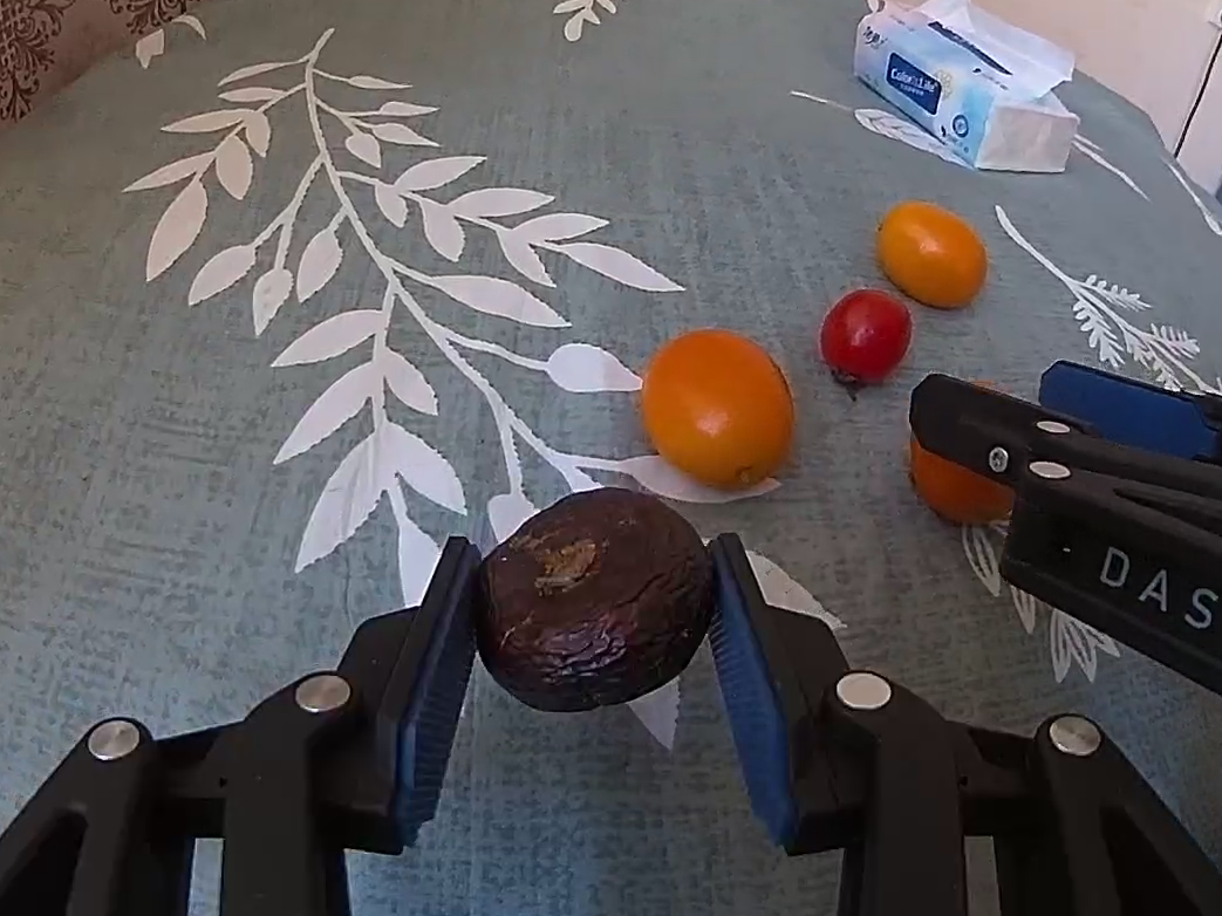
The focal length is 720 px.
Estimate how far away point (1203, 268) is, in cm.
32.5
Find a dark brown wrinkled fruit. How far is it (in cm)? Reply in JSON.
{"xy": [596, 610], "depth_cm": 10.1}
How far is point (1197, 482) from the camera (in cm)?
7.9
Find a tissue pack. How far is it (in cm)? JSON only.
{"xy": [948, 66], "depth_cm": 34.5}
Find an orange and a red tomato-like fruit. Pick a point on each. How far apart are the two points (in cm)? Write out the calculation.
Orange: pixel (714, 398), depth ≈ 16.8 cm
Red tomato-like fruit: pixel (869, 325), depth ≈ 20.3 cm
Gap in the image plane ≈ 5.7 cm
Depth gap = 20.3 − 16.8 = 3.5 cm
Total distance = √(gap in the image plane² + depth gap²) = √(5.7² + 3.5²) = 6.7 cm
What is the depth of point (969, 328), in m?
0.244
